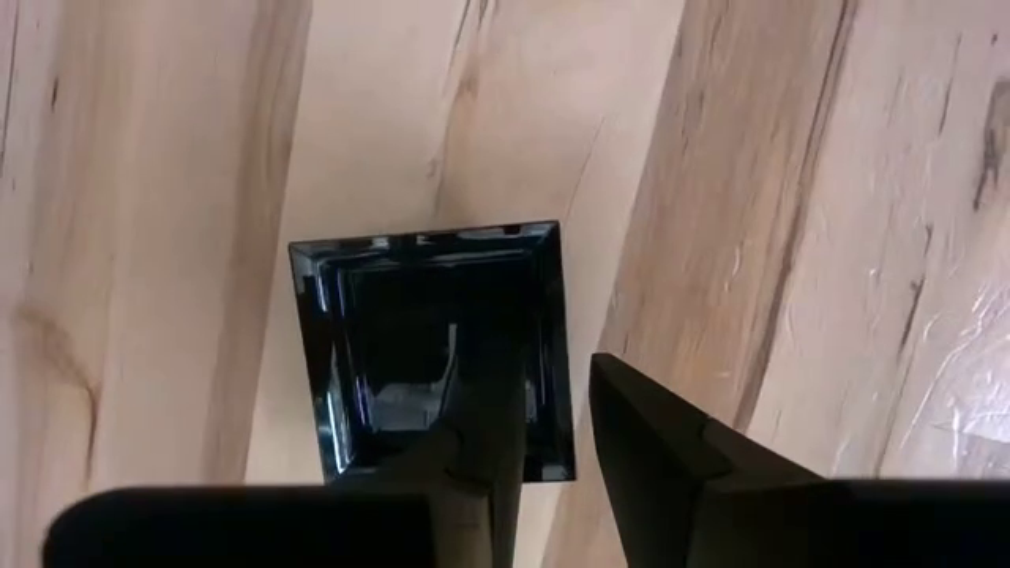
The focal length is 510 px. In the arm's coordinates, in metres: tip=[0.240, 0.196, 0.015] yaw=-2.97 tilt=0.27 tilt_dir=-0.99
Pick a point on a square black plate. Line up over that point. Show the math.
Square black plate: at (434, 347)
Going straight down, the gripper lands at: (563, 356)
Gap right in the picture ≈ -0.031 m
Gap up in the picture ≈ 0.001 m
Picture right, in the arm's axes = (cos(yaw), sin(yaw)) = (cos(-2.97), sin(-2.97)) = (-0.985, -0.171)
Picture up, in the arm's axes = (-sin(yaw), cos(yaw)) = (0.171, -0.985)
Move = gap right * picture right + gap up * picture up = -0.031 * (-0.985, -0.171) + 0.001 * (0.171, -0.985) = (0.031, 0.004) m
New position = tip + move = (0.240, 0.196) + (0.031, 0.004) = (0.271, 0.200) m
Length of the move = sqrt(0.031^2 + 0.004^2) = 0.031 m
Already lined up (within 0.02 m)? 0.031 >= 0.02, so no
